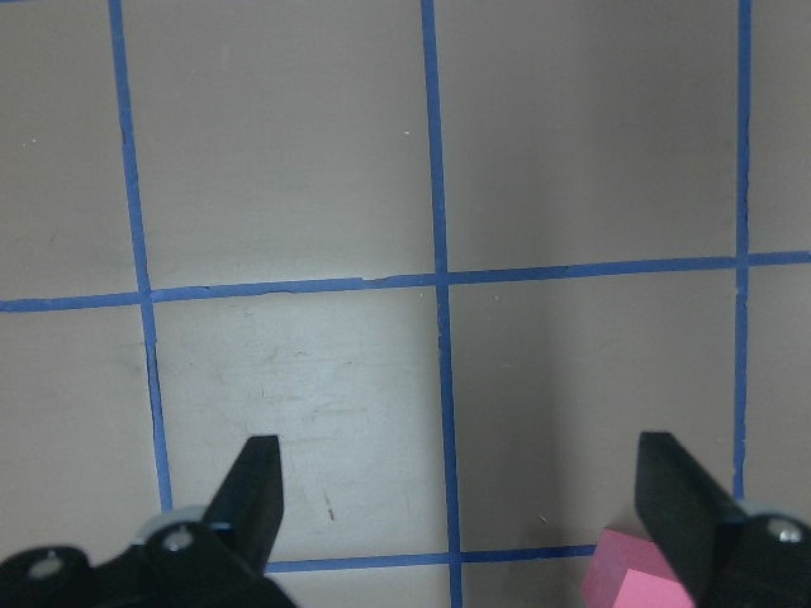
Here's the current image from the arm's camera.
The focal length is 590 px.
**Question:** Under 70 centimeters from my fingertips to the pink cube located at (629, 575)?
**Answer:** yes

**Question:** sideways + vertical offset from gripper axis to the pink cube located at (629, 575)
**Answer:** right by 14.0 centimeters, then down by 21.6 centimeters

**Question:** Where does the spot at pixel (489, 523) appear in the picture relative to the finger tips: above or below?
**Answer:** below

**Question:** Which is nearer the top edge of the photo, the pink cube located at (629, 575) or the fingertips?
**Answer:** the fingertips

